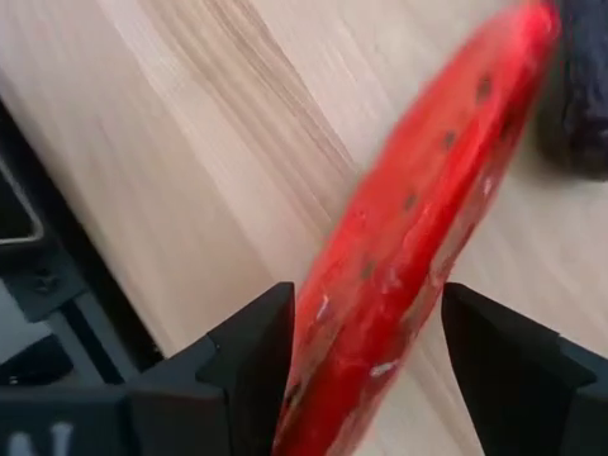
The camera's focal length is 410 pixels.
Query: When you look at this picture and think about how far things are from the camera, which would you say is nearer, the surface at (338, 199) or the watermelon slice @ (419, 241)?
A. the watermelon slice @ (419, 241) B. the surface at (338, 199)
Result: A
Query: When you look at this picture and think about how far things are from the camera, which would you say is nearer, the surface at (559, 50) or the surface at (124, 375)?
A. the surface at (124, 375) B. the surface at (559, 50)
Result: B
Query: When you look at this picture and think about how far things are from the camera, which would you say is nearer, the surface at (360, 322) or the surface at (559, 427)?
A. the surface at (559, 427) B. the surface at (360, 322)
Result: A
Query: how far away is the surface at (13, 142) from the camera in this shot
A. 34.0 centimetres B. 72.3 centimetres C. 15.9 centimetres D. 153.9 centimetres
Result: C
